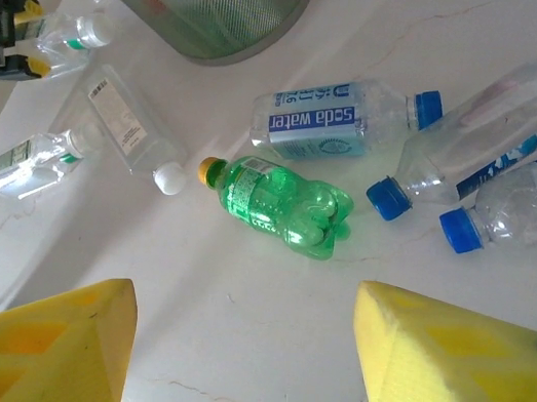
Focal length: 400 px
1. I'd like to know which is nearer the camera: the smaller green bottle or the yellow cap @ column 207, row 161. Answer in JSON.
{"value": "smaller green bottle"}
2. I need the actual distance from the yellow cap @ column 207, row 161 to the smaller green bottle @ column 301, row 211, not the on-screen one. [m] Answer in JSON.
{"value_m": 0.129}
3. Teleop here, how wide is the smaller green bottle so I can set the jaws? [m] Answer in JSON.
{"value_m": 0.056}
